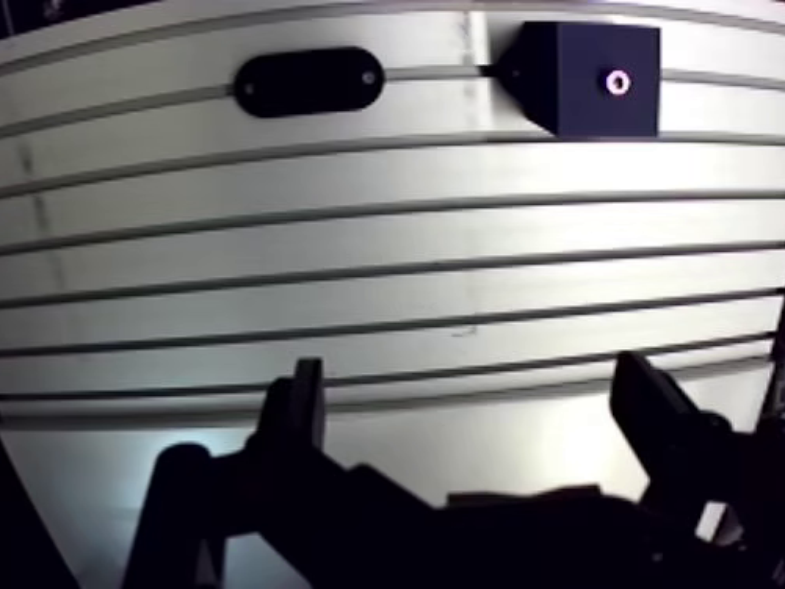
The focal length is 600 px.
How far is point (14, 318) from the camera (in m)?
0.476
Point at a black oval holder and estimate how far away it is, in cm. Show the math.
Pixel: (309, 82)
Edge pixels: (230, 89), (385, 74)
Size in the image = √((385 − 230)² + (89 − 74)²) = 156 px
Actual size ≈ 10.7 cm
Distance from the camera = focal length × actual size / size in the image = 600 × 10.7 / 156 = 41.2 cm
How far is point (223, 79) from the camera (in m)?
0.399
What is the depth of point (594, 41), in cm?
32.9
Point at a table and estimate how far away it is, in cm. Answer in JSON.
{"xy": [378, 235], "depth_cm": 45.6}
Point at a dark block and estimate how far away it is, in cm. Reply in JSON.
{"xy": [591, 80], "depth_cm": 33.9}
